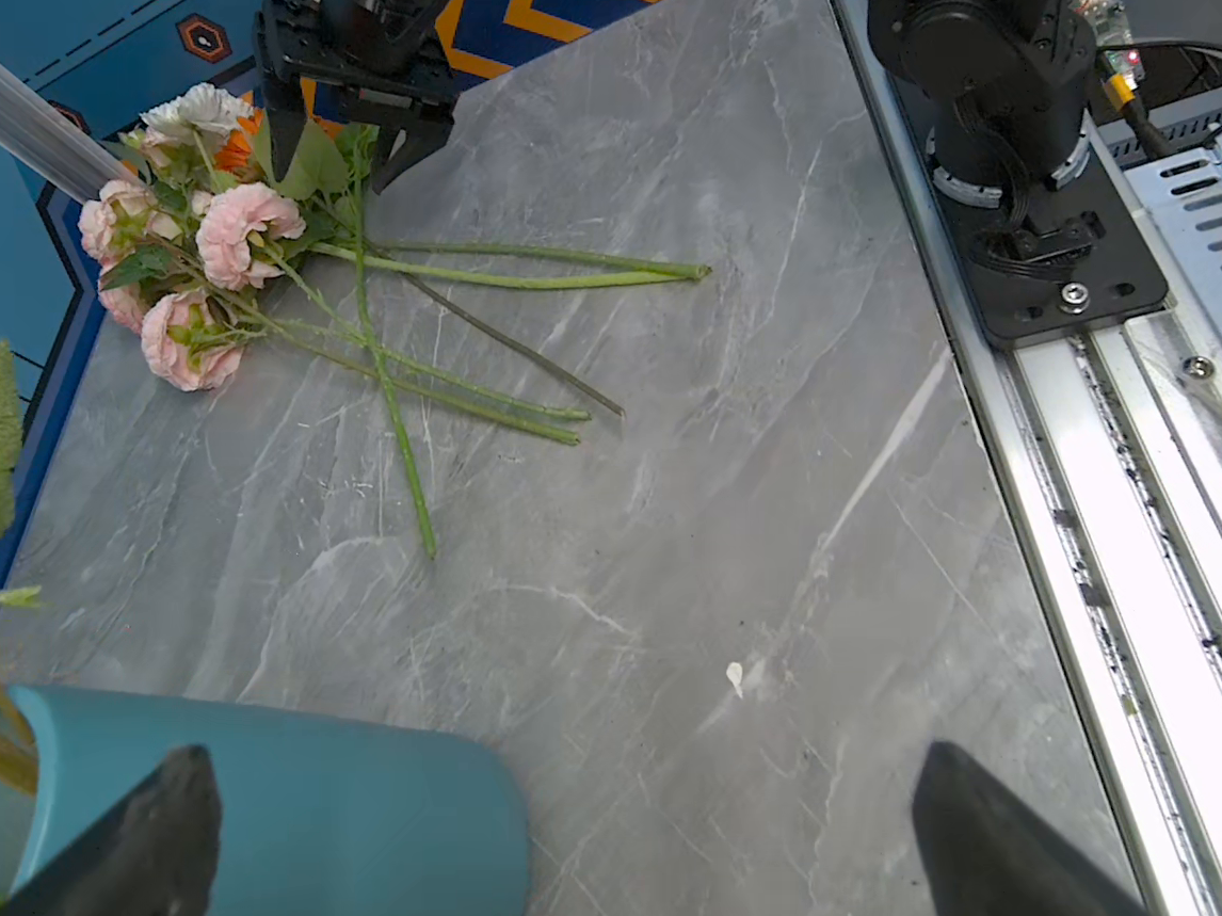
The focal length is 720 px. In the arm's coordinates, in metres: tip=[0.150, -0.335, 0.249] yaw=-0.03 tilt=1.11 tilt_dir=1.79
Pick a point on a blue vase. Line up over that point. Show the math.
Blue vase: pixel (370, 888)
Going straight down, the gripper lands at: (833, 850)
Offset right in the picture ~ -0.130 m
Offset up in the picture ~ -0.010 m
Picture right, in the arm's axes = (cos(yaw), sin(yaw)) = (cos(-0.03), sin(-0.03)) = (1.000, -0.030)
Picture up, in the arm's axes = (-sin(yaw), cos(yaw)) = (0.030, 1.000)
Move = offset right * picture right + offset up * picture up = -0.130 * (1.000, -0.030) + (-0.010) * (0.030, 1.000) = (-0.130, -0.006) m
Target = tip + move = (0.150, -0.335) + (-0.130, -0.006) = (0.020, -0.341) m
Distance to move = sqrt((-0.130)**2 + (-0.006)**2) = 0.130 m
Already lined up (within 0.02 m)? 0.130 >= 0.02, so no
